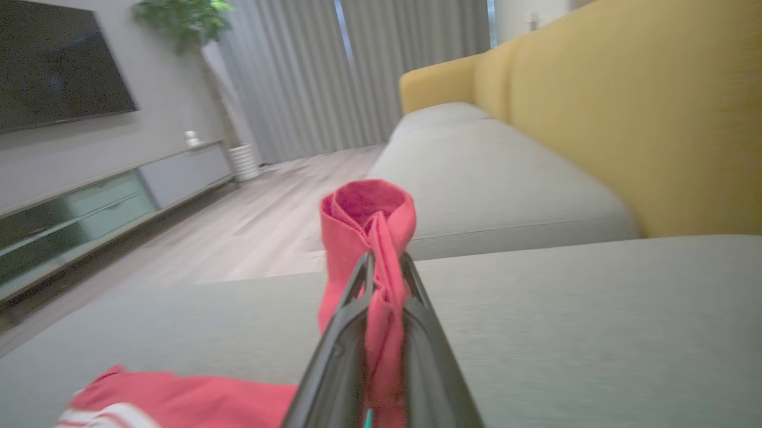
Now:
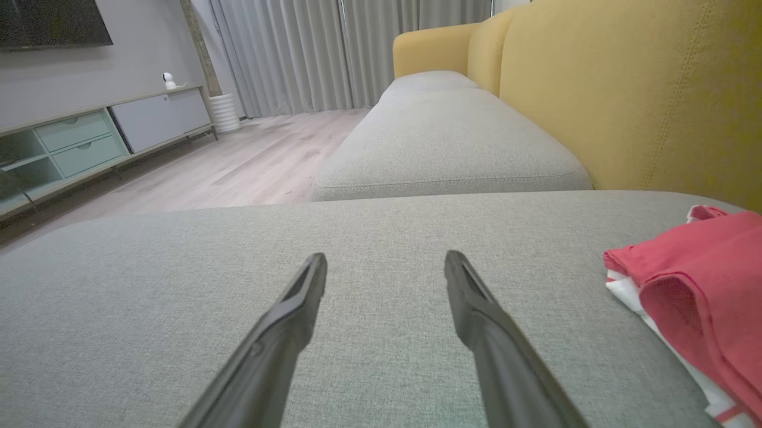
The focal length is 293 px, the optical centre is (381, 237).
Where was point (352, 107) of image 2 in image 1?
[365, 144]
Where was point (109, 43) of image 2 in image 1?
[136, 109]
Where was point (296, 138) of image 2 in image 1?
[312, 181]
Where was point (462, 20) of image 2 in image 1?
[464, 52]
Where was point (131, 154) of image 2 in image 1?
[157, 211]
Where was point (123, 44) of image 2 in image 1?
[149, 109]
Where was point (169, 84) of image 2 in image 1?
[192, 141]
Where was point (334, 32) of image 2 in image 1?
[342, 78]
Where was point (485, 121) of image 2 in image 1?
[505, 158]
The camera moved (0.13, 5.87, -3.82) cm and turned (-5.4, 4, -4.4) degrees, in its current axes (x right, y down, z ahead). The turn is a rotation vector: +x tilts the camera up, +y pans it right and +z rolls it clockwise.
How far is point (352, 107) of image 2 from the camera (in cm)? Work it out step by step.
Same point in image 1: (365, 144)
Lens distortion: small
Without the rotation = (365, 144) rotated by (5.4, -4, 4.4) degrees = (352, 110)
Parallax in y = 110 - 107 = 3 px, too small to triangulate
Estimated depth ≈ 346.4 cm
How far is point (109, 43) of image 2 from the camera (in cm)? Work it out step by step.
Same point in image 1: (136, 109)
Lens distortion: too large to triangulate
Estimated depth ≈ 198.4 cm
